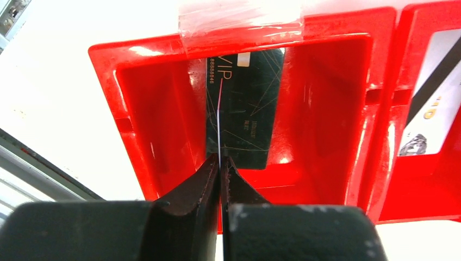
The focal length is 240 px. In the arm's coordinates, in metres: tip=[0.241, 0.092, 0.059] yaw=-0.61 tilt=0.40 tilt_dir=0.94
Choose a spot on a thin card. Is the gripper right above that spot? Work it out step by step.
Thin card: at (217, 119)
Where the gripper would land: (223, 127)
Error right in the picture ≈ -0.005 m
Error up in the picture ≈ 0.007 m
Picture right, in the arm's axes = (cos(yaw), sin(yaw)) = (cos(-0.61), sin(-0.61)) = (0.820, -0.573)
Picture up, in the arm's axes = (-sin(yaw), cos(yaw)) = (0.573, 0.820)
Move = error right · picture right + error up · picture up = -0.005 · (0.820, -0.573) + 0.007 · (0.573, 0.820) = (0.000, 0.009) m
Goal = tip + move = (0.241, 0.092) + (0.000, 0.009) = (0.241, 0.101) m
Length of the move = √(0.000² + 0.009²) = 0.009 m
Lined up (within 0.02 m)? 0.009 < 0.02, so yes
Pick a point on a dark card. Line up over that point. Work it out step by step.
Dark card: at (250, 98)
Where the gripper would land: (223, 127)
Error right in the picture ≈ 0.022 m
Error up in the picture ≈ 0.025 m
Picture right, in the arm's axes = (cos(yaw), sin(yaw)) = (cos(-0.61), sin(-0.61)) = (0.820, -0.573)
Picture up, in the arm's axes = (-sin(yaw), cos(yaw)) = (0.573, 0.820)
Move = error right · picture right + error up · picture up = 0.022 · (0.820, -0.573) + 0.025 · (0.573, 0.820) = (0.032, 0.008) m
Goal = tip + move = (0.241, 0.092) + (0.032, 0.008) = (0.273, 0.100) m
Length of the move = √(0.032² + 0.008²) = 0.033 m
Lined up to begin with (within 0.02 m)? 0.033 ≥ 0.02, so no
